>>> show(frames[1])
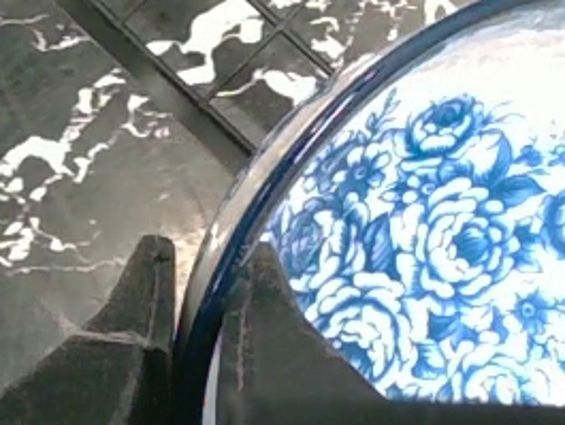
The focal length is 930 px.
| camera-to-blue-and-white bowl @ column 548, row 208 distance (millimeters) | 173 |
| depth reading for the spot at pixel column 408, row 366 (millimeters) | 177 |
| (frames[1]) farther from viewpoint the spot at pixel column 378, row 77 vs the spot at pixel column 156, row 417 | spot at pixel column 378, row 77 |
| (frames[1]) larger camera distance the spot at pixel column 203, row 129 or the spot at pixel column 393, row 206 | spot at pixel column 203, row 129 |
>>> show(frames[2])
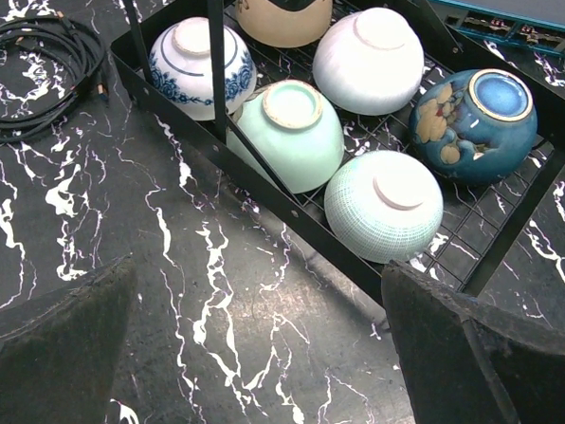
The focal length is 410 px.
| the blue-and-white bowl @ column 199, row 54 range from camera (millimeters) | 386 |
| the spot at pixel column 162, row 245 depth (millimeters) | 393 |
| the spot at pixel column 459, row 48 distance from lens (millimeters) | 454 |
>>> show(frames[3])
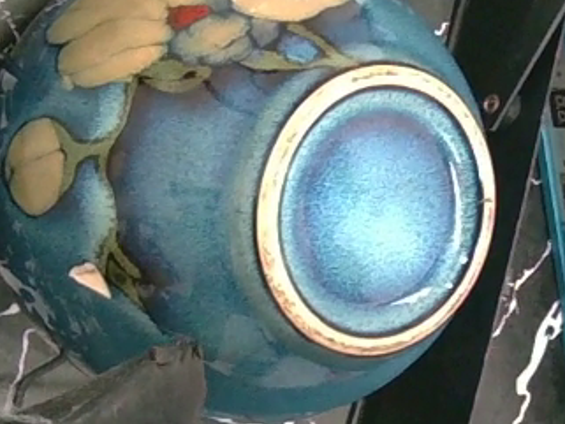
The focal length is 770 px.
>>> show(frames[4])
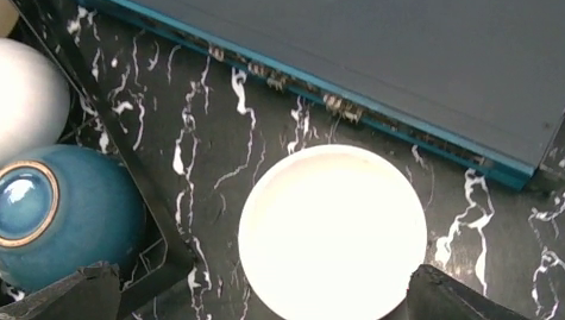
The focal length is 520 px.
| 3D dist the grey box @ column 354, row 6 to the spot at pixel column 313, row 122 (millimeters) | 93 |
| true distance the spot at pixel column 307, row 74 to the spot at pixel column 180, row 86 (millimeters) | 129 |
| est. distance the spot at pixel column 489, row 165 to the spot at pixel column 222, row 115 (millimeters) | 218 |
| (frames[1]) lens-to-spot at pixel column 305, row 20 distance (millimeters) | 290 |
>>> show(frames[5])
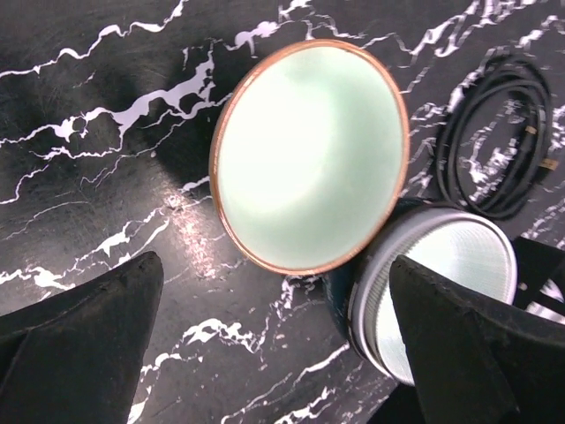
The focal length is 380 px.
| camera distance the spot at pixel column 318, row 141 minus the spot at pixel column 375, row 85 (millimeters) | 33 |
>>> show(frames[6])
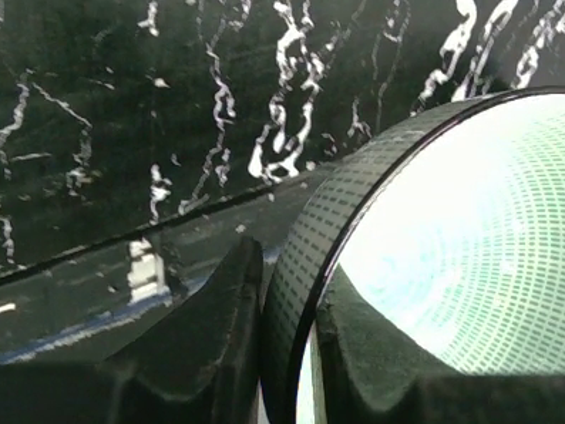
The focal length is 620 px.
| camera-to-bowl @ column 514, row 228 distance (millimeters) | 159 |
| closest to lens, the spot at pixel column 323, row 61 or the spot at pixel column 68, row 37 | spot at pixel column 68, row 37 |
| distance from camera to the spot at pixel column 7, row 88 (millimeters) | 252 |
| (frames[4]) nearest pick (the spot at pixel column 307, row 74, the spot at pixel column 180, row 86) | spot at pixel column 307, row 74 |
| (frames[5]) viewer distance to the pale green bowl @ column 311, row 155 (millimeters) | 238 |
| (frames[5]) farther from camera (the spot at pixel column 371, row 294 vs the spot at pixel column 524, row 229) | spot at pixel column 524, row 229 |
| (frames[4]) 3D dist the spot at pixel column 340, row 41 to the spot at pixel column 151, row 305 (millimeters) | 252 |
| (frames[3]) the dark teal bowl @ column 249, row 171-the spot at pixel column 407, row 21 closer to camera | dark teal bowl @ column 249, row 171 |
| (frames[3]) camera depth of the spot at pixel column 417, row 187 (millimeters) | 158 |
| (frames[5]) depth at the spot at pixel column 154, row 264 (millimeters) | 140 |
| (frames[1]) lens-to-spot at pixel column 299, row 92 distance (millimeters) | 291 |
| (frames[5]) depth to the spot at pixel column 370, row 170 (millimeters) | 231 |
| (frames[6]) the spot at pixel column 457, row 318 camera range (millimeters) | 166 |
